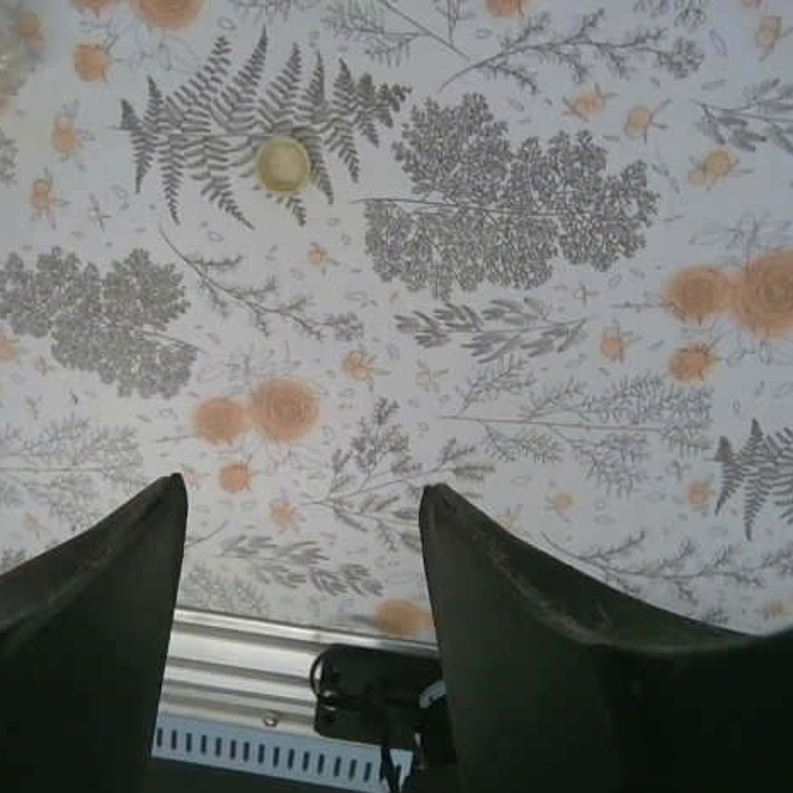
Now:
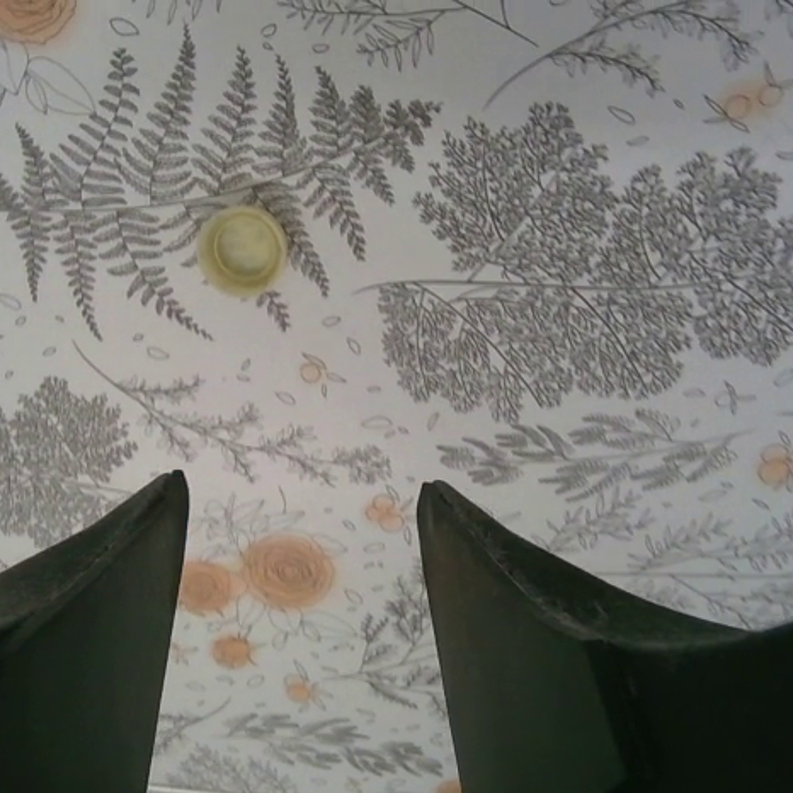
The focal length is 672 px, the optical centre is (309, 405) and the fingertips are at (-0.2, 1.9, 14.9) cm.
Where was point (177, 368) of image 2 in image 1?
[227, 248]
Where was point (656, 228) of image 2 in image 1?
[536, 176]
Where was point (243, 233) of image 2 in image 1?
[283, 157]
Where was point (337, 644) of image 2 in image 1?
[313, 473]
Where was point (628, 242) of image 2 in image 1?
[520, 183]
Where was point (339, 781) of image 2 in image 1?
[302, 601]
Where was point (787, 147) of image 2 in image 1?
[609, 132]
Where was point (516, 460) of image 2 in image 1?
[446, 329]
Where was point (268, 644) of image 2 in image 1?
[262, 471]
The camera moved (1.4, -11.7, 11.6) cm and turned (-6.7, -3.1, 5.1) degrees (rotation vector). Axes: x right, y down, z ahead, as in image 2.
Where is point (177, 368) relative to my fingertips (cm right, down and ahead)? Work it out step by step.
In image 1: (227, 248)
Lens distortion: small
Corrected for the turn = (227, 248) rotated by (6.7, 3.1, -5.1) degrees = (244, 170)
Disparity in y = 170 - 368 = -198 px
Pixels from centre = 170 - 405 = -235 px
Depth = (focal length * move down - pixels from centre * move ahead) / disparity = (672 * (-11.7) - (-235) * 11.6) / (-198) = (-7862.4 - (-2726)) / (-198) = -5136.4 / (-198) = 25.9 cm
Right of the camera = (x - centre x) * depth / focal length = (177 - 309) * 25.9 / 672 = -5.1 cm
Down from the camera = (y - centre y) * depth / focal length = (368 - 405) * 25.9 / 672 = -1.4 cm
Offset = (right, down, depth) - fingertips = (-5.1, -1.4, 25.9) - (-0.2, 1.9, 14.9) = (-4.9, -3.3, 11.0) cm
Between the fingers? no
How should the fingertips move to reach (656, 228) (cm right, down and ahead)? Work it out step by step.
In image 1: (536, 176)
Lens distortion: small
Corrected for the turn = (536, 176) rotated by (6.7, 3.1, -5.1) degrees = (564, 56)
Disparity in y = 56 - 228 = -172 px
Pixels from centre = 56 - 405 = -349 px
Depth = (focal length * move down - pixels from centre * move ahead) / disparity = (672 * (-11.7) - (-349) * 11.6) / (-172) = (-7862.4 - (-4048.4)) / (-172) = -3814 / (-172) = 22.2 cm
Right of the camera = (x - centre x) * depth / focal length = (656 - 309) * 22.2 / 672 = 11.5 cm
Down from the camera = (y - centre y) * depth / focal length = (228 - 405) * 22.2 / 672 = -5.8 cm
Offset = (right, down, depth) - fingertips = (11.5, -5.8, 22.2) - (-0.2, 1.9, 14.9) = (11.7, -7.7, 7.3) cm
Between the fingers? no
